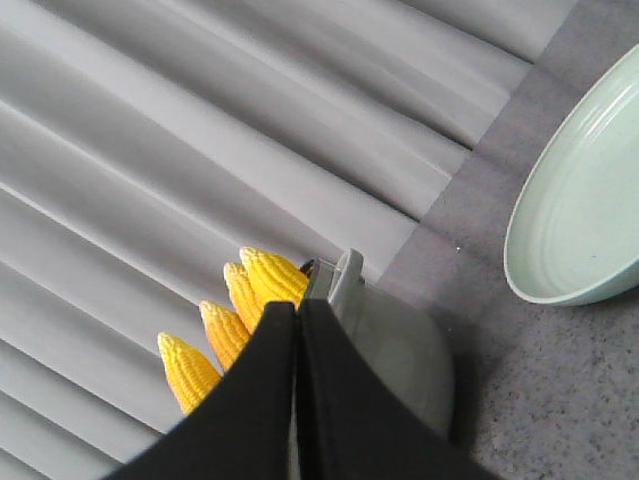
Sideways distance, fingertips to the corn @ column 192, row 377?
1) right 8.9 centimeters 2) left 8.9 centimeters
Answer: 2
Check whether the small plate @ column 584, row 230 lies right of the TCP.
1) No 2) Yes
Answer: 2
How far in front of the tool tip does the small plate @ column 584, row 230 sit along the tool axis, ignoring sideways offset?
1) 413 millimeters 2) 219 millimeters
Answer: 2
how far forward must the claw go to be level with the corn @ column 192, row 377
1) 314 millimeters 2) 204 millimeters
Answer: 1
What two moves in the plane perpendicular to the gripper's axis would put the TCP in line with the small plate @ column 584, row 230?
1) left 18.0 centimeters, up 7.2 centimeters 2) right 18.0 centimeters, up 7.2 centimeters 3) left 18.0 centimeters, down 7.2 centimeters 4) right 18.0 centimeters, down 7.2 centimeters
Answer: 4
